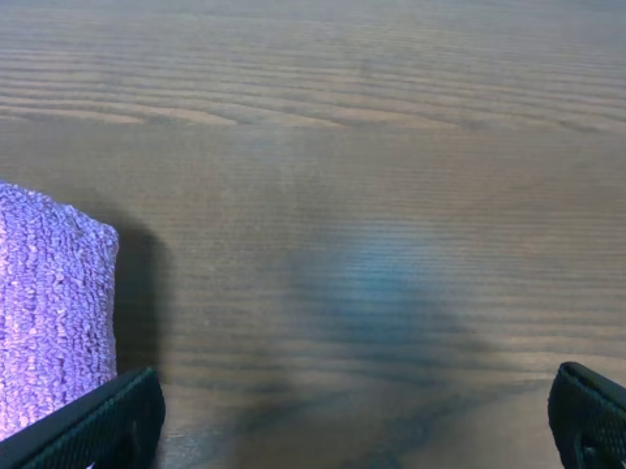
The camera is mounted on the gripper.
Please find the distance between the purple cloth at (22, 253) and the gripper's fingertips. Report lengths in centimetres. 11.9 centimetres
